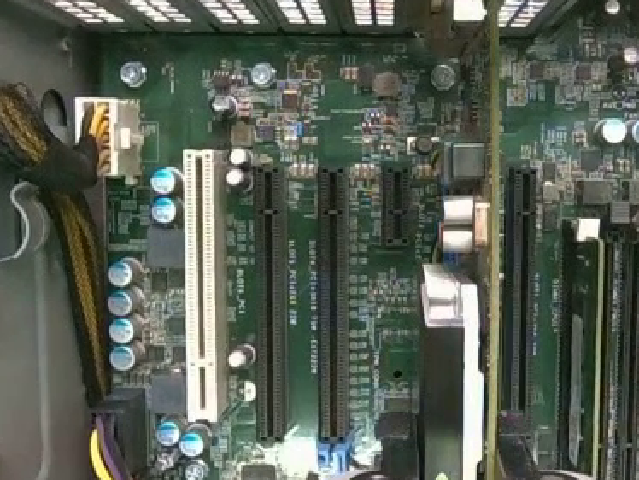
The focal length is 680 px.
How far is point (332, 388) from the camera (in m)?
0.224
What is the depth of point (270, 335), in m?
0.222
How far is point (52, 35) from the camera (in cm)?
19.9
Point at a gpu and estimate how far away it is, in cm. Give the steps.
Location: (450, 373)
Endpoints: (421, 439), (482, 439)
Apparent size = 482 − 421 = 61 px
True size ≈ 1.2 cm
Distance = focal length × true size ÷ apparent size = 680 × 1.2 ÷ 61 = 13.4 cm
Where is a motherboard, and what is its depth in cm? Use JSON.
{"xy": [299, 101], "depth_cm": 22.1}
